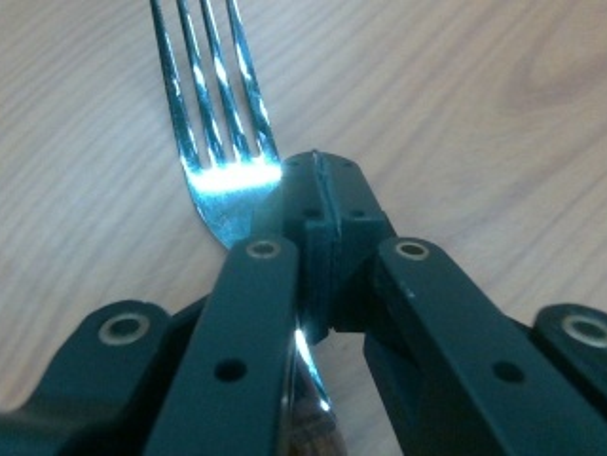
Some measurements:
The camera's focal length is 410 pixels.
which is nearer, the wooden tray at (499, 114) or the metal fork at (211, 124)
the metal fork

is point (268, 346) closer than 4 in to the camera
yes

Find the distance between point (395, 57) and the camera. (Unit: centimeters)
about 11.7 cm

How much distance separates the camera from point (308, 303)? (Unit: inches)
about 3.4 in

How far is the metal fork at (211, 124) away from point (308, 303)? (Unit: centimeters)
about 5.1 cm

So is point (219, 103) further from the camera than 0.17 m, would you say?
no

